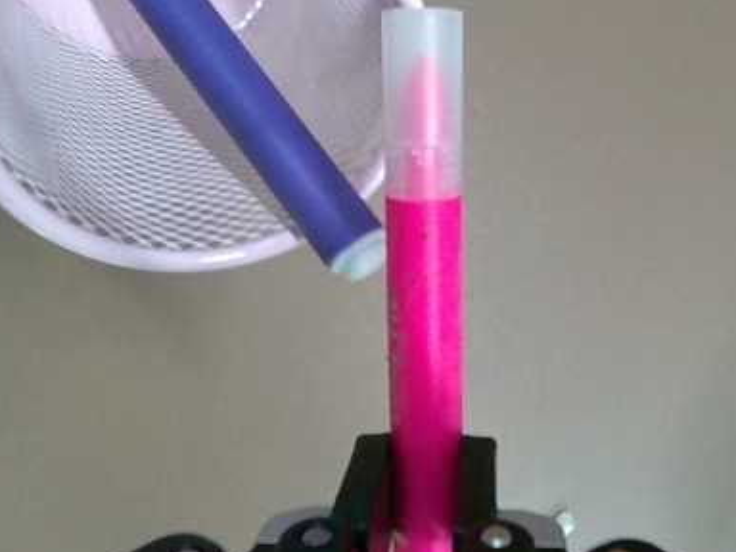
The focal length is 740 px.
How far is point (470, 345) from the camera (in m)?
0.411
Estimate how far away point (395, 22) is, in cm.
13.1
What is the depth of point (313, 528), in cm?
11.9
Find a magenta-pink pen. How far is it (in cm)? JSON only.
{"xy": [424, 215], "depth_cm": 13.7}
